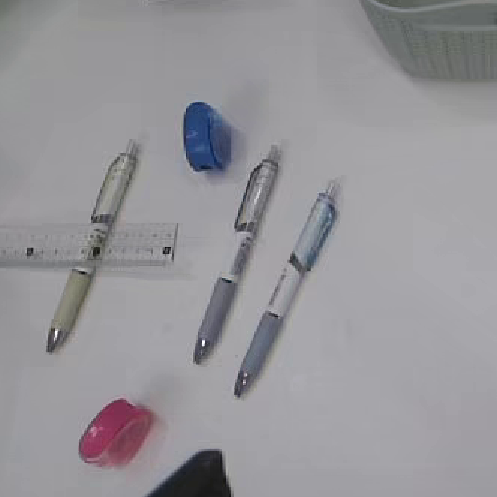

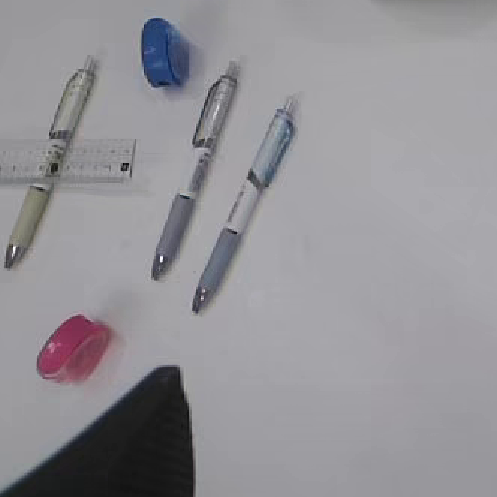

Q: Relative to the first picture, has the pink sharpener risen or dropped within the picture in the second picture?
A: risen
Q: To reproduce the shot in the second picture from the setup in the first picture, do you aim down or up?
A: down
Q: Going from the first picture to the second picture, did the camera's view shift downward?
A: yes
